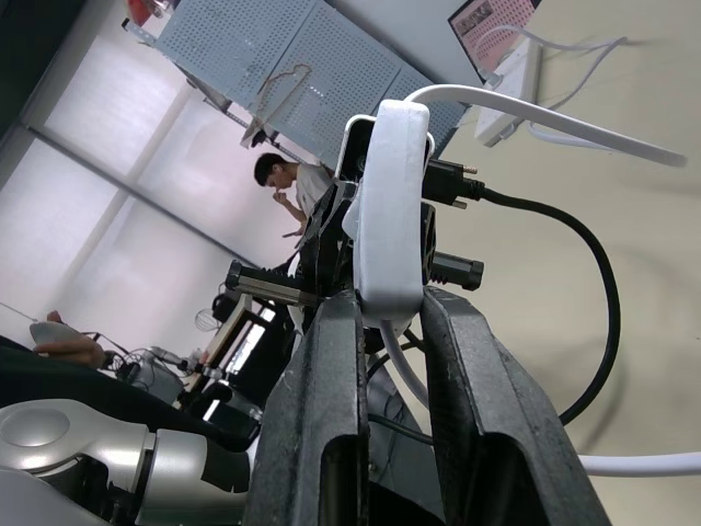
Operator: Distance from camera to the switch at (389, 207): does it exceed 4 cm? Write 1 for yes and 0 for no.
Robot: 1
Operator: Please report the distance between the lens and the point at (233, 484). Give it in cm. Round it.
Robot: Looks like 31 cm.
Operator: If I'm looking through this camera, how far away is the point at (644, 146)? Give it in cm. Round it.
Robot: About 18 cm from the camera.
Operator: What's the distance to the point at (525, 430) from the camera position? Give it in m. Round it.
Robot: 0.06 m or so.
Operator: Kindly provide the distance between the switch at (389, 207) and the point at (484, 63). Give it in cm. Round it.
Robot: Roughly 120 cm in a straight line.
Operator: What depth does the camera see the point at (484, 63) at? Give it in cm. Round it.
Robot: Approximately 113 cm.
